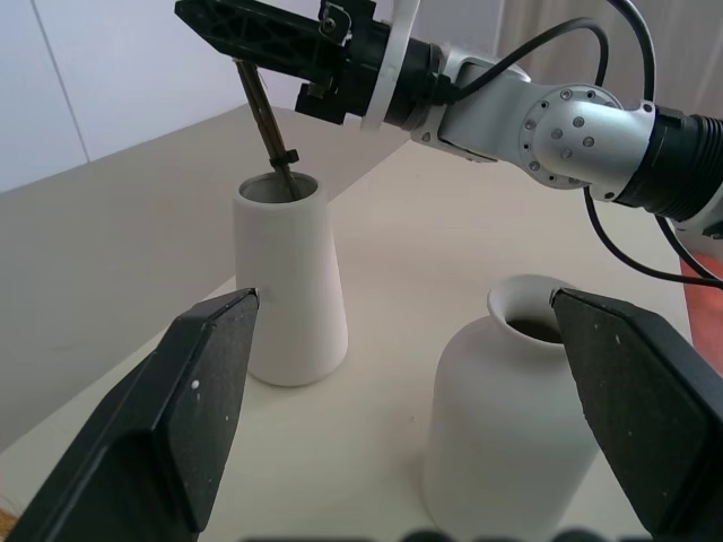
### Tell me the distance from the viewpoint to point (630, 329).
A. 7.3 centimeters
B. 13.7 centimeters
A

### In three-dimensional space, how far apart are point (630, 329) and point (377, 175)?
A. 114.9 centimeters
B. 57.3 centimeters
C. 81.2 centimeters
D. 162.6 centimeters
B

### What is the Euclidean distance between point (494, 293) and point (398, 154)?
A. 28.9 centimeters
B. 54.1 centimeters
B

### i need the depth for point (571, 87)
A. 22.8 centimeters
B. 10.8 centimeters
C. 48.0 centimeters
A

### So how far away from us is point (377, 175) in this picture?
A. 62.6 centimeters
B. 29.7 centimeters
A

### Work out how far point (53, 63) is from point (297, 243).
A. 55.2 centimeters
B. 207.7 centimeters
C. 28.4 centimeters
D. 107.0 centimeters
A

